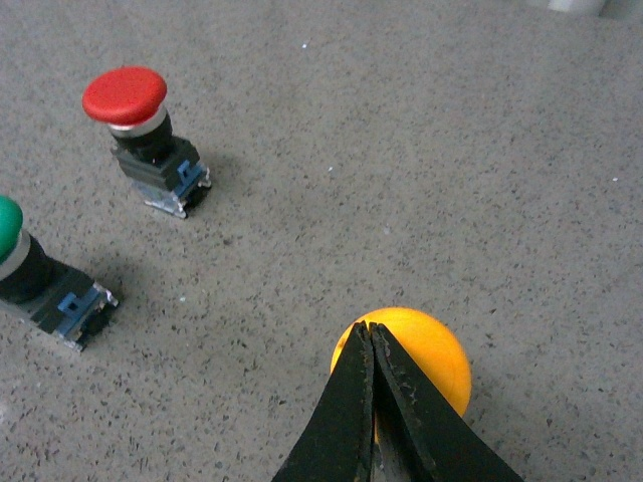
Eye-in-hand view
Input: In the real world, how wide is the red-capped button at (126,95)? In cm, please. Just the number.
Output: 3.7
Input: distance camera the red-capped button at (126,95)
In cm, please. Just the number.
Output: 18.5
